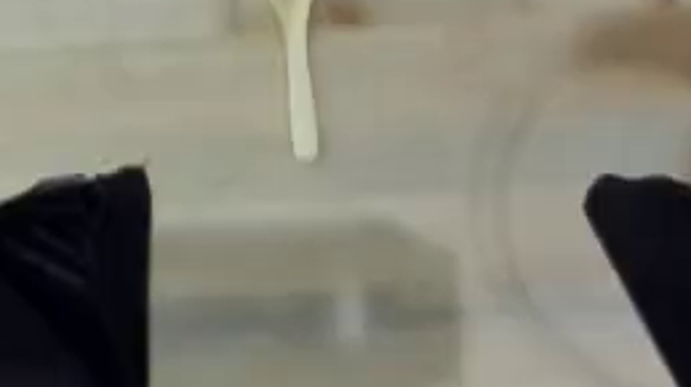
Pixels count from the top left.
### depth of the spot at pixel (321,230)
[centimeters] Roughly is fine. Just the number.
50

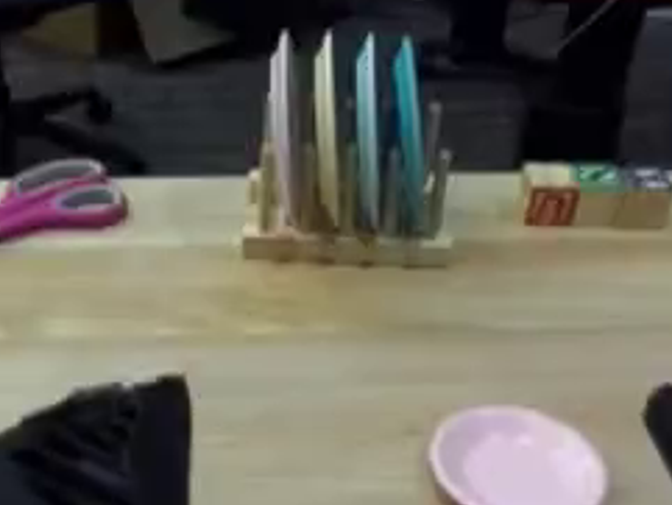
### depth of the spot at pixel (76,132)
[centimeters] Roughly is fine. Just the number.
239

